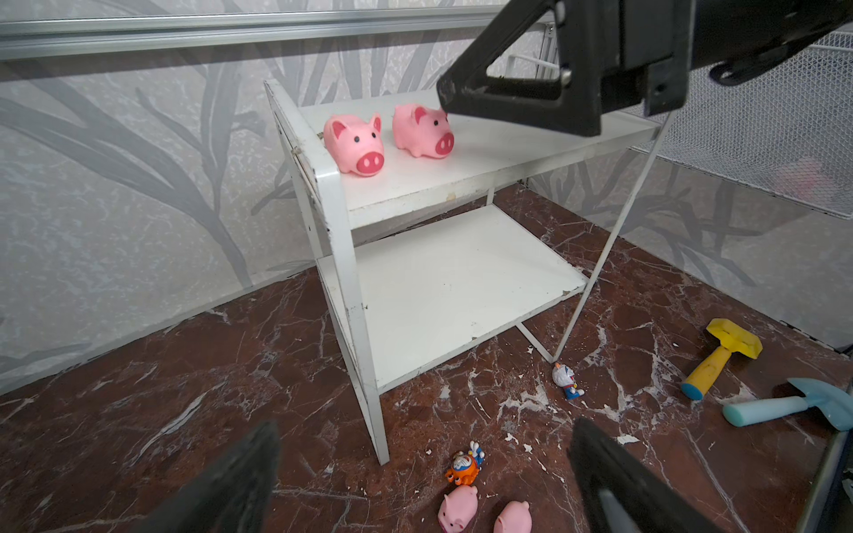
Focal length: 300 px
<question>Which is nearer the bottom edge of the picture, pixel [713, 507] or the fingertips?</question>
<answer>Pixel [713, 507]</answer>
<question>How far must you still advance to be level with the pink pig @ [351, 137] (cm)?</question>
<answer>12.3cm</answer>
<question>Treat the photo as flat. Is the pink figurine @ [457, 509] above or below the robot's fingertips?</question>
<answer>Below</answer>
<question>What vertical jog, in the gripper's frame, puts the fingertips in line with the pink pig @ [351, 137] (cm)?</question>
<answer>Up 7.2cm</answer>
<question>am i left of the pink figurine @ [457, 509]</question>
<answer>Yes</answer>
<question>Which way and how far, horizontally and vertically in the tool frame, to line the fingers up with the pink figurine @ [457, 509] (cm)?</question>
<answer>Right 3.7cm / down 27.5cm</answer>
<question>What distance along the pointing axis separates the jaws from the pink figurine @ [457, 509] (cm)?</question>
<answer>11.5cm</answer>
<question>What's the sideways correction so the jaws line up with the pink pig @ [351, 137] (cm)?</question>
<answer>Left 4.0cm</answer>
